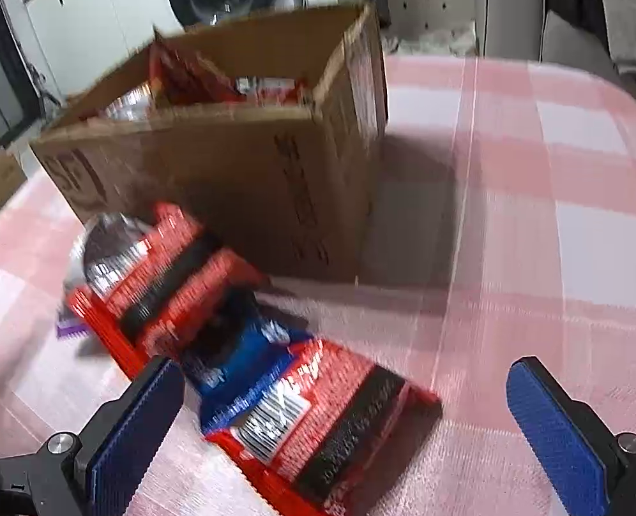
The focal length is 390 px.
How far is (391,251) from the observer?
224mm

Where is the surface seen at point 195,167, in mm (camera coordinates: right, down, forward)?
(-57, -42, 172)

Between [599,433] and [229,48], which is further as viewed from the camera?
[229,48]

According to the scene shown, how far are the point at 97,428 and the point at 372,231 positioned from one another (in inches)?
7.58

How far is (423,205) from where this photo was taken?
0.803ft

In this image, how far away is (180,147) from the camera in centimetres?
16.4

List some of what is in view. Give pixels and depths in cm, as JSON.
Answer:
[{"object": "blue packet", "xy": [238, 360], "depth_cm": 16.9}, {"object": "red packet", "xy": [321, 442], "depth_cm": 13.3}, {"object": "box", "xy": [225, 168], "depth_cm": 16.7}]

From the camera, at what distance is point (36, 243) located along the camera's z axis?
31.1cm

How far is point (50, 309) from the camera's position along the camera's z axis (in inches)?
9.70

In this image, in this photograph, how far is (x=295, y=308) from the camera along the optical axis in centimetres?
21.1

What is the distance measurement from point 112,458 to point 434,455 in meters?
0.13

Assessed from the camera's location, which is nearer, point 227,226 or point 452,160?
point 227,226

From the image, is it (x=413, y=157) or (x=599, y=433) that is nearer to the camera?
(x=599, y=433)

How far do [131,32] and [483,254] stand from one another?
7.631ft

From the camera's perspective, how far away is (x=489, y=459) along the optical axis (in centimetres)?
13.8

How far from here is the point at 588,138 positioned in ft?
0.88

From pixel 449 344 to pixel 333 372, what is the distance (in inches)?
2.56

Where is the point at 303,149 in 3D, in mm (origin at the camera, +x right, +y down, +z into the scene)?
(-6, -42, 148)
